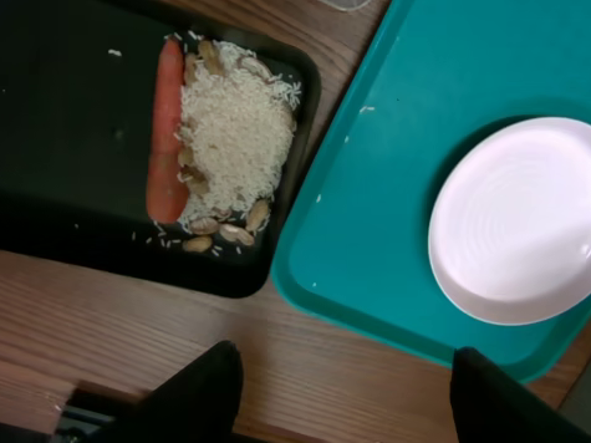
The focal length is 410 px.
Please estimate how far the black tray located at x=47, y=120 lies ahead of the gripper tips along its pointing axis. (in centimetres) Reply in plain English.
Only counting the approach direction, the black tray located at x=47, y=120 is forward of the fingertip plane by 22 centimetres.
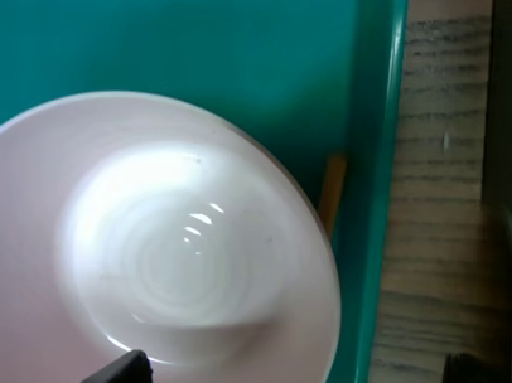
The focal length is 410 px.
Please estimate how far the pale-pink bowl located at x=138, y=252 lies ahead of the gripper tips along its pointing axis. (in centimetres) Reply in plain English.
Only counting the approach direction, the pale-pink bowl located at x=138, y=252 is forward of the fingertip plane by 6 centimetres.
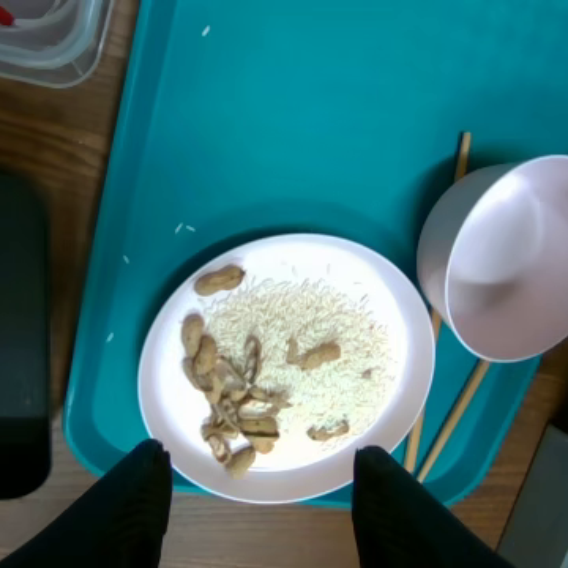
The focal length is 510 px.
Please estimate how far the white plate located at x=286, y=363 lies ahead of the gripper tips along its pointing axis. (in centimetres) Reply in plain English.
Only counting the approach direction, the white plate is forward of the fingertip plane by 19 centimetres.
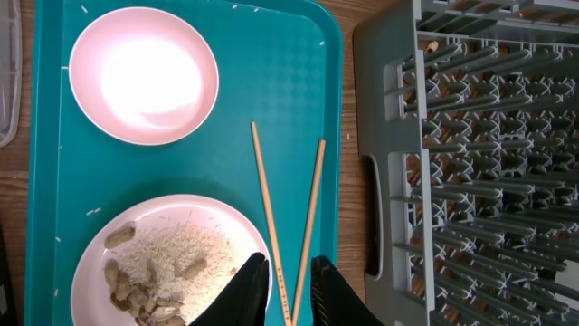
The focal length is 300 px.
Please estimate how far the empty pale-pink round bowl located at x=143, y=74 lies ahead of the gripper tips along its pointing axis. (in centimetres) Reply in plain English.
Only counting the approach direction, the empty pale-pink round bowl is forward of the fingertip plane by 22 centimetres.
